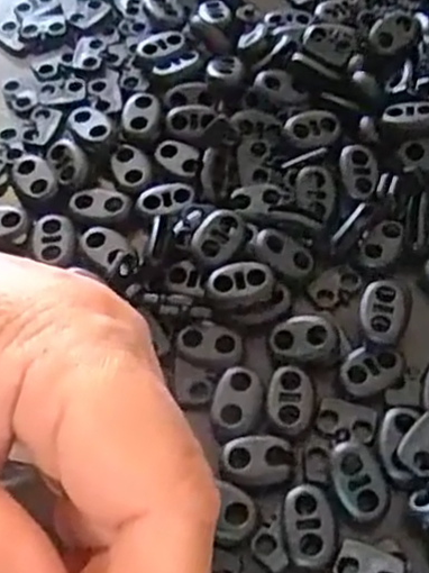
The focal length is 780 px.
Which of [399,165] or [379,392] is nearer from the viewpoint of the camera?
[379,392]

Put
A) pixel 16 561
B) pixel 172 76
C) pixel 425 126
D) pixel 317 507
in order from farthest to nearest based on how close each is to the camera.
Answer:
pixel 172 76
pixel 425 126
pixel 317 507
pixel 16 561

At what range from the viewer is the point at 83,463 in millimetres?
138

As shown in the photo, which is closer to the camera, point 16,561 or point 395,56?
point 16,561

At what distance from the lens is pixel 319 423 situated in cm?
22.9

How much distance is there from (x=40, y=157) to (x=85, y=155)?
0.62 inches

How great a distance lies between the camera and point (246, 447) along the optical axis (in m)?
0.221

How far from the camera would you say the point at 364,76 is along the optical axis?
268 millimetres

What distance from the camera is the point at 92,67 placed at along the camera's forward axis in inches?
11.97

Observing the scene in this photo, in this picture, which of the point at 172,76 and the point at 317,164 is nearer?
the point at 317,164

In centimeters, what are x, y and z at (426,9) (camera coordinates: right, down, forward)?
(8.2, -10.7, 29.0)

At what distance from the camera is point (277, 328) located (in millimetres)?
237

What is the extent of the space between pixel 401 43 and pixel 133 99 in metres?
0.101

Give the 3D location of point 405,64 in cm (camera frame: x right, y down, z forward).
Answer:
(6.8, -7.9, 27.0)

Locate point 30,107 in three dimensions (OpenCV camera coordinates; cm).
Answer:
(-6.8, -6.7, 29.5)

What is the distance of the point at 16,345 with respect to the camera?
0.145 m

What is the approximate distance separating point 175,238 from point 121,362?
0.113 m

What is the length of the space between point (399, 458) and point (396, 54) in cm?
14.5

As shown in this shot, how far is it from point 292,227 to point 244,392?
0.185 feet

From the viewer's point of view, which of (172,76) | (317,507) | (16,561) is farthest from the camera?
(172,76)

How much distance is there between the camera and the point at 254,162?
0.270m

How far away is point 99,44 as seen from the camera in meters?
0.307

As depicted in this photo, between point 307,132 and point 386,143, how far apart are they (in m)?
0.028
